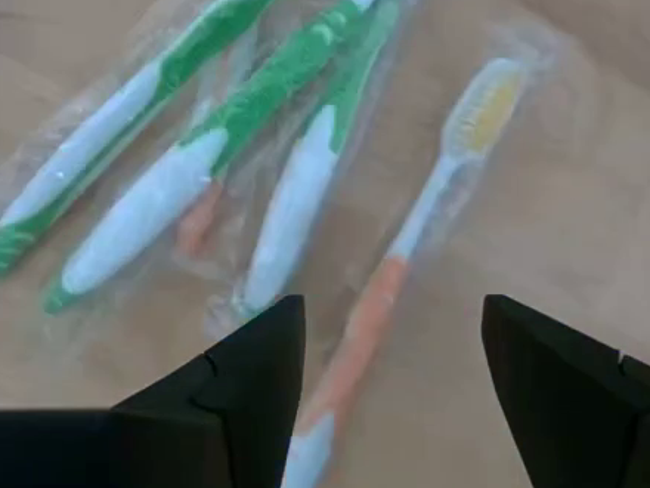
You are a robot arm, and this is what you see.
**Question:** Suppose a sheet of paper hides the photo's right half. Would most of the white-and-orange toothbrush at (482, 113) be hidden?
**Answer:** Yes

**Question:** If the gripper's shell got scuffed by the green toothbrush at (120, 119), which side, left or right in the camera's view, would the scuff least likely be on?
**Answer:** Right

**Question:** To crop away whatever lies beyond the green toothbrush at (120, 119), on the side opposite the white-and-orange toothbrush at (482, 113), which edge of the image would you trim, left or right?
**Answer:** Left

